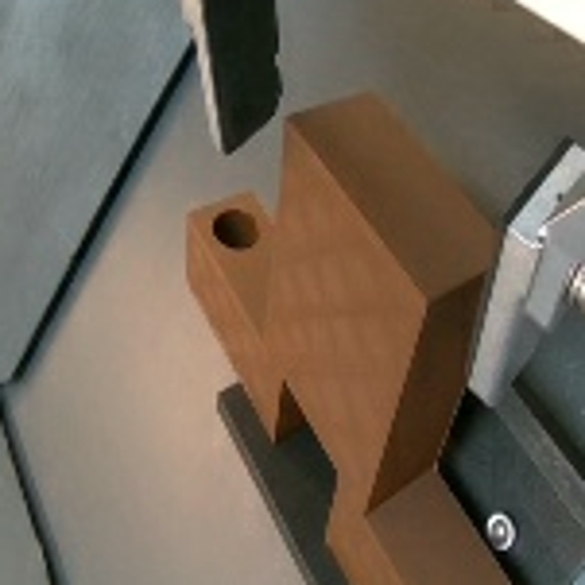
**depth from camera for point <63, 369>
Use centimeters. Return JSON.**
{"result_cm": 36.1}

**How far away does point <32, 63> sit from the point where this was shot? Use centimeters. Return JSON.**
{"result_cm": 33.9}

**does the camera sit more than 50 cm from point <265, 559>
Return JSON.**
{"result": false}

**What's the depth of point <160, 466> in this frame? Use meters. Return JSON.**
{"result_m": 0.303}

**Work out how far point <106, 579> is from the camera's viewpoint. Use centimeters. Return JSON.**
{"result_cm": 31.2}

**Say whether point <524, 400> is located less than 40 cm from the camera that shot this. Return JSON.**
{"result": true}

